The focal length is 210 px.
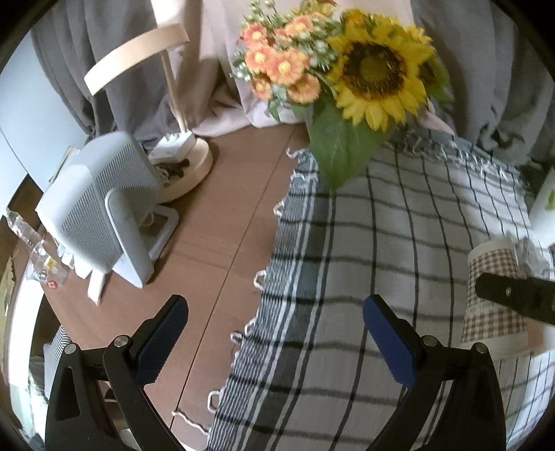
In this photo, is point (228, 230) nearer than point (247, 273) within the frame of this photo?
No

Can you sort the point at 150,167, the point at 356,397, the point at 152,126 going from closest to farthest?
the point at 356,397 → the point at 150,167 → the point at 152,126

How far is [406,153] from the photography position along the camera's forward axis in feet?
1.15

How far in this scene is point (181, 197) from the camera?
36.7 cm

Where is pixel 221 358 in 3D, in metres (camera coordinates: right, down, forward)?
(-0.062, 0.141, 0.211)

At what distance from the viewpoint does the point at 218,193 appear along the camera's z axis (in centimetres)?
35.7

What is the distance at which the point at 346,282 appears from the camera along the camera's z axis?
0.778 ft

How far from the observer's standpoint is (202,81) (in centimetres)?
39.3

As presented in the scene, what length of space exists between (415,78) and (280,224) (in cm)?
24.3

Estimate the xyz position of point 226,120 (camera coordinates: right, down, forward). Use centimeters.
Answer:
(-11.9, -28.4, 46.2)

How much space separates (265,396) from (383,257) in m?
0.22

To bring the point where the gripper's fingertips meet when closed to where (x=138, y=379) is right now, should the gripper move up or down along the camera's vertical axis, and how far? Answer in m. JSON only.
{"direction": "down", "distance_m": 0.016}

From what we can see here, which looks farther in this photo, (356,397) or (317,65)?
(356,397)

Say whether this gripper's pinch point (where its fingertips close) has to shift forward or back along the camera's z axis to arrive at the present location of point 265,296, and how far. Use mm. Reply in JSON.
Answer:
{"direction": "forward", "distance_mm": 113}

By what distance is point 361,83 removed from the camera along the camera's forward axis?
0.474 ft

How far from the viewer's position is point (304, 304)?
23.2 centimetres

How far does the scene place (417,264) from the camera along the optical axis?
0.23 meters

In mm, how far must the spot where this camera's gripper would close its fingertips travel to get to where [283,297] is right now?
113

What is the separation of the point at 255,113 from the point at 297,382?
0.52 meters

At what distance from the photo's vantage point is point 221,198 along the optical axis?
34.9 cm

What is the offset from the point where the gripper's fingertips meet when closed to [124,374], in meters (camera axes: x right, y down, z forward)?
(-0.048, 0.010, -0.086)

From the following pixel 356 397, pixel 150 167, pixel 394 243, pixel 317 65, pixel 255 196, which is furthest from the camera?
pixel 255 196

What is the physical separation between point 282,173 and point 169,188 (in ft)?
0.67

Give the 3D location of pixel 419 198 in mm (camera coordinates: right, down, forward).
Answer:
(237, -60, 290)

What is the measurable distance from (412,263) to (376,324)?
0.20m

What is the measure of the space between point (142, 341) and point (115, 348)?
0.041 feet

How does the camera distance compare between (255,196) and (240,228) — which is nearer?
(240,228)
